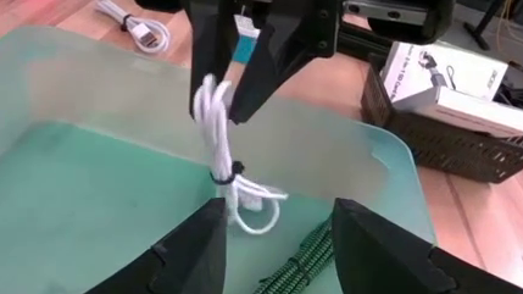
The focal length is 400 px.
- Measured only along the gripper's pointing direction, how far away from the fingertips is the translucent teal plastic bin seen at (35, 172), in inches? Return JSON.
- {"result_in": 5.0}
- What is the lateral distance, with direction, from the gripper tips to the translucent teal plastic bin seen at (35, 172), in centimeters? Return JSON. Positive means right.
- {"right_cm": -14.2}
